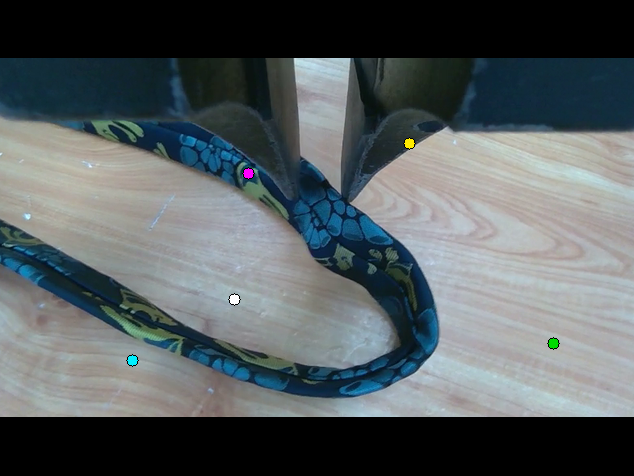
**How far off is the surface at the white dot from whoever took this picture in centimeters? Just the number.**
16.4

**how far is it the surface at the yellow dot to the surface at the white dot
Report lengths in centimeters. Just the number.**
11.2

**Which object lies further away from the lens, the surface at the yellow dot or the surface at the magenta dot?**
surface at the magenta dot

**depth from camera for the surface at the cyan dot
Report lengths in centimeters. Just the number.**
15.5

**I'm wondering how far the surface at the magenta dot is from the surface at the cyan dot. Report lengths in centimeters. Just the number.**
10.1

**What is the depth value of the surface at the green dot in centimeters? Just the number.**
15.5

